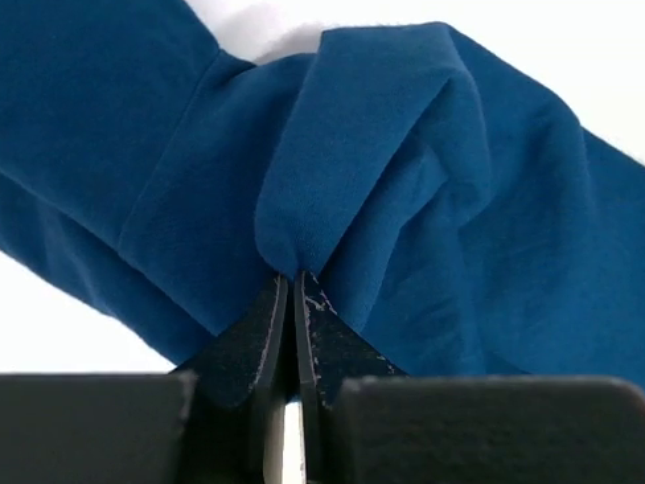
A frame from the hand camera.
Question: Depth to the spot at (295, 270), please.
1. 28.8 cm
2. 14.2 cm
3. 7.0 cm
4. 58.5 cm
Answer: 2. 14.2 cm

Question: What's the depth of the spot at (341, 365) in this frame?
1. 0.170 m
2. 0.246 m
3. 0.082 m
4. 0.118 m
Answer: 3. 0.082 m

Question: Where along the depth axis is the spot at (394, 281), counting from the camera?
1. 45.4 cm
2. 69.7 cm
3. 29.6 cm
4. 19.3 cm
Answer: 4. 19.3 cm

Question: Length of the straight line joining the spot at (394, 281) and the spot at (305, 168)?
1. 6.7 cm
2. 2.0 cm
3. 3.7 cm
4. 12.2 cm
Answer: 1. 6.7 cm

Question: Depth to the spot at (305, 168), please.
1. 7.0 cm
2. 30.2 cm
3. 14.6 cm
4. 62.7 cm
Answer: 3. 14.6 cm

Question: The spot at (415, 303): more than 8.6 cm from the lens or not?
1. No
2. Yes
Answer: 2. Yes

